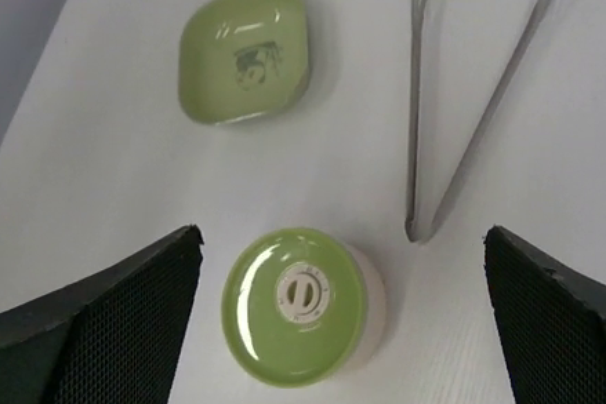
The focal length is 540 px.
Would the hand remain short of the green lid at 294,294 following a 17 cm forward move along its axis? No
left or right for the green lid at 294,294
Tell me briefly. The green lid at 294,294? left.
